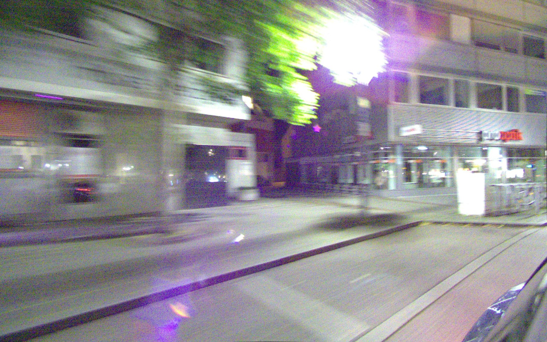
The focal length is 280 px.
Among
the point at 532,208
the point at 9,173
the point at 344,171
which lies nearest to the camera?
the point at 9,173

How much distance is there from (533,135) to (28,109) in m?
25.2

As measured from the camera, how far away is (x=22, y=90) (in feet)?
22.1

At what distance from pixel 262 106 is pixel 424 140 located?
33.7 feet

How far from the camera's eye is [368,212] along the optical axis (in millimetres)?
9012

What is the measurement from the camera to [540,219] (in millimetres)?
7944

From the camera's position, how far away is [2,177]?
283 inches

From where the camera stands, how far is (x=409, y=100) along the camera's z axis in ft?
50.4

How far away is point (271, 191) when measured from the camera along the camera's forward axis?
22064 mm

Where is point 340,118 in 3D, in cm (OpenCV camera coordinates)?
(467, -309, 1861)

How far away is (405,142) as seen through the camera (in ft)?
53.5

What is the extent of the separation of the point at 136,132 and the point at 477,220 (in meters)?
10.4

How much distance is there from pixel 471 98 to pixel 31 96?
20.3m

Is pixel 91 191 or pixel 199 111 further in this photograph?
pixel 199 111

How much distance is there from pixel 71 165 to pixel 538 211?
48.2 feet

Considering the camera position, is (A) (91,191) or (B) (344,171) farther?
(B) (344,171)

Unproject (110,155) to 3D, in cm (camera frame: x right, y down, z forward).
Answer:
(-491, -36, 874)

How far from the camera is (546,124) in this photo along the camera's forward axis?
1822cm

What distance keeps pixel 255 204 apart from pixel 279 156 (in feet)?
141

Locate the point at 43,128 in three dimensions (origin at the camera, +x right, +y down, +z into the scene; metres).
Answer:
(-6.16, -1.02, 7.68)

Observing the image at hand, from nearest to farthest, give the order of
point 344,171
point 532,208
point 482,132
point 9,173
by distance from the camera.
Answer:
point 9,173
point 532,208
point 482,132
point 344,171

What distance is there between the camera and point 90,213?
8.31m

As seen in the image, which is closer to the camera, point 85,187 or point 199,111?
point 85,187
